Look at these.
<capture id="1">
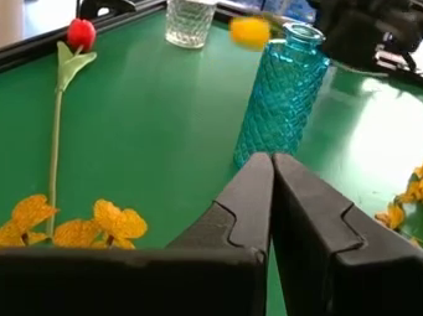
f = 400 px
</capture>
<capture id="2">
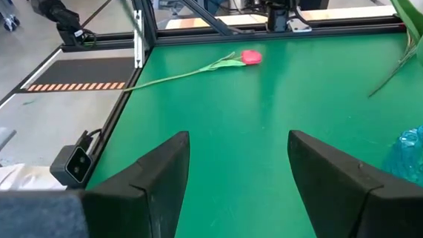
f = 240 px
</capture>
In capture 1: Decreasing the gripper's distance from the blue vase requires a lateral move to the right.
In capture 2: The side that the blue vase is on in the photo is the right.
